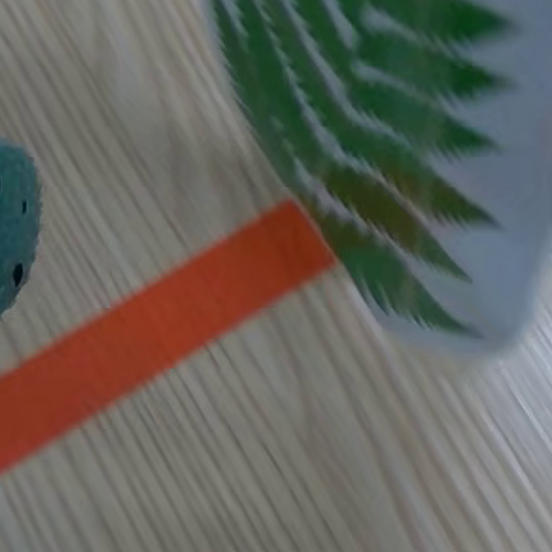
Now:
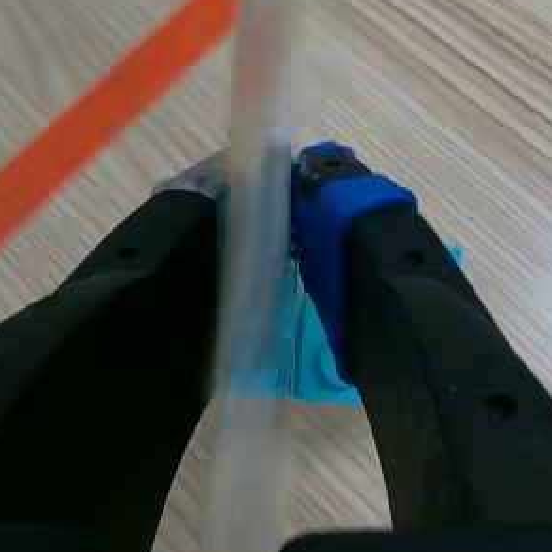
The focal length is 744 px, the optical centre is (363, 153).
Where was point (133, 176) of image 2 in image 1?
[284, 367]
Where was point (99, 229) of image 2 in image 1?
[229, 429]
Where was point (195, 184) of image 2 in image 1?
on the gripper
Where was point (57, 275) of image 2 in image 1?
[167, 475]
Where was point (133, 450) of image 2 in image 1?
on the gripper
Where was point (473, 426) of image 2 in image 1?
on the gripper
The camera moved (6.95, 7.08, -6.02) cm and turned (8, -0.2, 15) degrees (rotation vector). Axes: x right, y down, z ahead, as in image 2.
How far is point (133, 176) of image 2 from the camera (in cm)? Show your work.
Same point in image 1: (284, 367)
Lens distortion: small
Without the rotation = (284, 367) rotated by (-8, 0.2, -15) degrees = (358, 498)
Shift in y = 498 − 176 = 322 px
Pixels from centre = 498 − 153 = 345 px
Depth = (focal length × move down − pixels from centre × move ahead) / shift = (744 × 7.08 − 345 × (-6.02)) / 322 = (5267.52 − (-2076.9)) / 322 = 7344.42 / 322 = 22.8 cm
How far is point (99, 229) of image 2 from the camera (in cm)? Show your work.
Same point in image 1: (229, 429)
Lens distortion: small
Without the rotation = (229, 429) rotated by (-8, 0.2, -15) degrees = (318, 581)
Shift in y = 581 − 229 = 352 px
Pixels from centre = 581 − 153 = 428 px
Depth = (focal length × move down − pixels from centre × move ahead) / shift = (744 × 7.08 − 428 × (-6.02)) / 352 = (5267.52 − (-2576.56)) / 352 = 7844.08 / 352 = 22.3 cm
